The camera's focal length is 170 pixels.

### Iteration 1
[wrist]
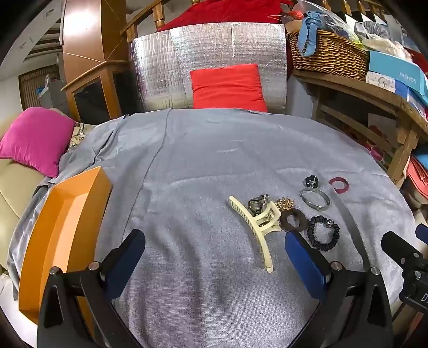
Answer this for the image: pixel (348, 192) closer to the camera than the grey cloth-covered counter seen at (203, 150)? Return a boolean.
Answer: True
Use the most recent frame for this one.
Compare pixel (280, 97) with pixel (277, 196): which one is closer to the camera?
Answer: Pixel (277, 196).
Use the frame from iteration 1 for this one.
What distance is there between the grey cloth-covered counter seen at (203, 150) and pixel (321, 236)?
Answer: 363 mm.

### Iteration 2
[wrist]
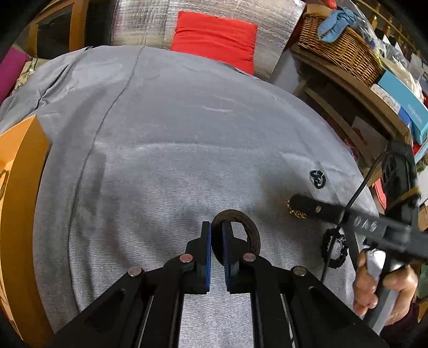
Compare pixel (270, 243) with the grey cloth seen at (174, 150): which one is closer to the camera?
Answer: Pixel (270, 243).
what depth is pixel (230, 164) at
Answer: 220 mm.
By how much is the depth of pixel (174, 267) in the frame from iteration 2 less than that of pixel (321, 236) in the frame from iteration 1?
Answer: 131 mm.
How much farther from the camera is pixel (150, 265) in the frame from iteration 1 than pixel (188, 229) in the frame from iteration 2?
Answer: 43 mm.
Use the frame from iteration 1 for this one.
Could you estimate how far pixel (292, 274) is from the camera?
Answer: 169 mm.
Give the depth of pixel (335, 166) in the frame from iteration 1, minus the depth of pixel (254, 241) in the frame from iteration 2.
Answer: 216 mm.
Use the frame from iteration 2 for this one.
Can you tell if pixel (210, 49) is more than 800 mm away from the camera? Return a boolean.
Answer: False
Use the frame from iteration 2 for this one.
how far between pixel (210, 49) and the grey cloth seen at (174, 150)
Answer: 620 mm.
